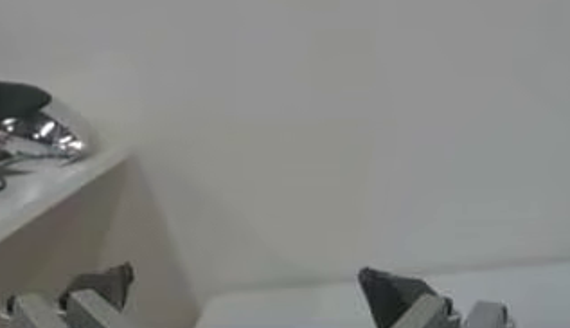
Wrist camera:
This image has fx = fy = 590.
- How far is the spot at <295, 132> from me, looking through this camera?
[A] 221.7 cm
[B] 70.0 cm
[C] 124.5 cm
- [B] 70.0 cm
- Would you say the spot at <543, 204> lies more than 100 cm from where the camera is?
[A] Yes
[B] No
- [B] No
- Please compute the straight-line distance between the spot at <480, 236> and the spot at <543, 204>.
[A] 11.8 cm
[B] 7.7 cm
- [B] 7.7 cm
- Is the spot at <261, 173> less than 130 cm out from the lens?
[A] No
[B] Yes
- [B] Yes
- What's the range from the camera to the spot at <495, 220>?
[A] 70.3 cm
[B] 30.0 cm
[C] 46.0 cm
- [A] 70.3 cm
